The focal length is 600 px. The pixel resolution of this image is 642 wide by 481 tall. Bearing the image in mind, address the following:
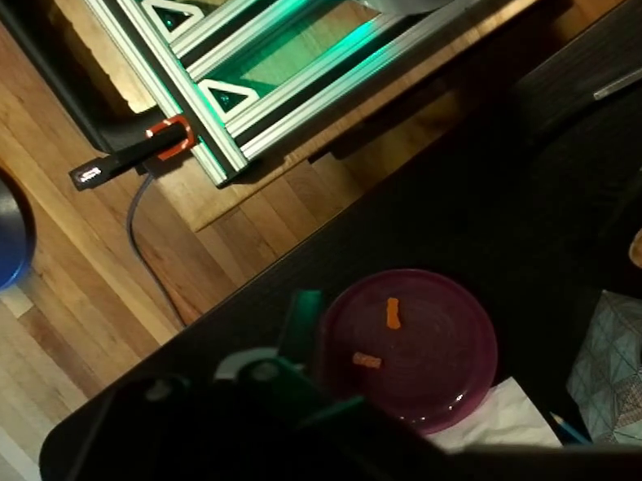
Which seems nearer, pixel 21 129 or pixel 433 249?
pixel 433 249

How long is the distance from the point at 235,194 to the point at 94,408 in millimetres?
328

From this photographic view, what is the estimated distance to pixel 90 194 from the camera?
4.821 ft

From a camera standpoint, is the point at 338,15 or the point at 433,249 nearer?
the point at 338,15

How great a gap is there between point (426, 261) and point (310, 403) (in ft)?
1.660

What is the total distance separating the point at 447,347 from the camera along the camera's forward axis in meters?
0.612

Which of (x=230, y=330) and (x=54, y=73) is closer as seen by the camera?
(x=54, y=73)

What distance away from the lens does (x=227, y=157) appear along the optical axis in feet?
1.696

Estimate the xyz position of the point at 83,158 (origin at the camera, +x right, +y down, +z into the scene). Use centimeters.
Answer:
(-55.2, -19.1, 145.2)

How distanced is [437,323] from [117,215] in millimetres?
1060

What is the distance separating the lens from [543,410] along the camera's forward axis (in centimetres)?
61.5

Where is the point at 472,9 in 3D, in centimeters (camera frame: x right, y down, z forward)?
(12.2, -18.6, 47.9)

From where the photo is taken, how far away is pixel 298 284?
0.626 m

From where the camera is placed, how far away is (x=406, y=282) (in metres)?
0.603

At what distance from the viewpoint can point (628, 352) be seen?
1.595ft

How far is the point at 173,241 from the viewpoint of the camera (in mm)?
1455

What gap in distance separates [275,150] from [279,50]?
0.271 ft

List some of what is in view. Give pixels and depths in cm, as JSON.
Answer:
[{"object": "black table", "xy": [518, 220], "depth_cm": 57.5}]
